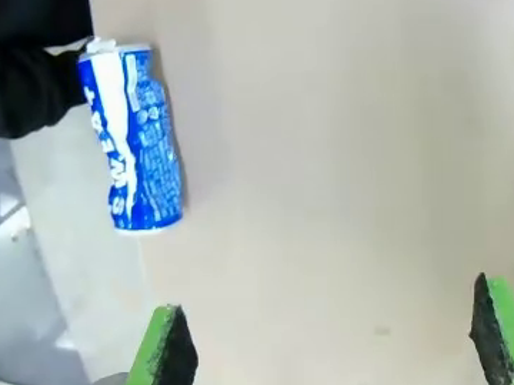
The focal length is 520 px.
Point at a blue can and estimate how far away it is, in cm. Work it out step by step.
Position in the image: (130, 119)
Opposite edges: (112, 39), (154, 230)
Size in the image = sqrt((154 - 112)^2 + (230 - 39)^2) = 196 px
Actual size ≈ 13.0 cm
Distance = focal length * actual size / size in the image = 520 * 13.0 / 196 = 34.5 cm
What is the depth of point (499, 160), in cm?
31.5
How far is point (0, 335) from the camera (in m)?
1.800
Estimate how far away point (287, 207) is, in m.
0.358
